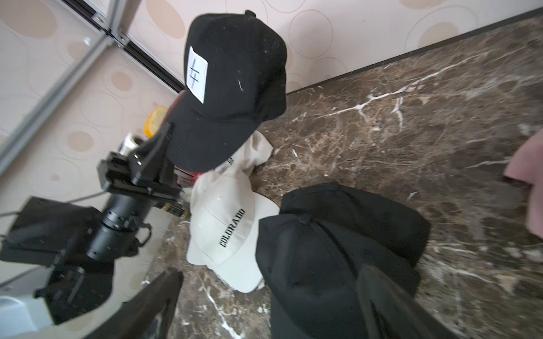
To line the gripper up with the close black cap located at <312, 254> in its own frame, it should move 44 mm to the right and 83 mm down.
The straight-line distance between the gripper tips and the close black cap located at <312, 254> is 126 mm.
